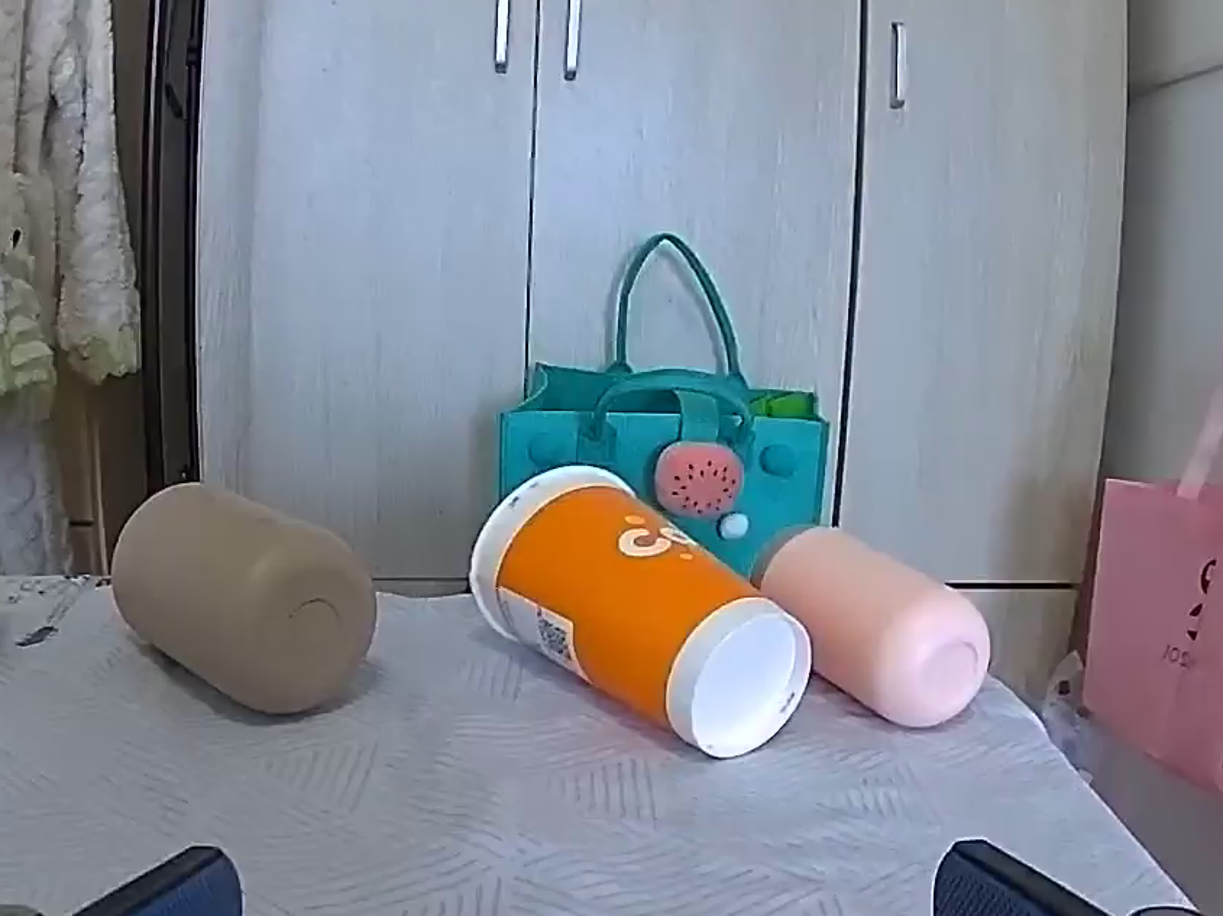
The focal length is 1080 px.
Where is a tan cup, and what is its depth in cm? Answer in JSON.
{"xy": [246, 599], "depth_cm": 37.7}
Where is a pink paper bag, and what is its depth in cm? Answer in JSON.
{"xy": [1209, 638], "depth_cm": 86.9}
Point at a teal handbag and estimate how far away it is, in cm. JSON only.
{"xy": [673, 458], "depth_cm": 93.1}
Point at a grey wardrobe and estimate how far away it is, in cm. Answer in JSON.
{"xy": [659, 81], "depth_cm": 103.0}
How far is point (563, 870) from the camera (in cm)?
31.5
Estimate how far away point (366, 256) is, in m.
1.059
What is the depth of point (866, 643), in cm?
41.7
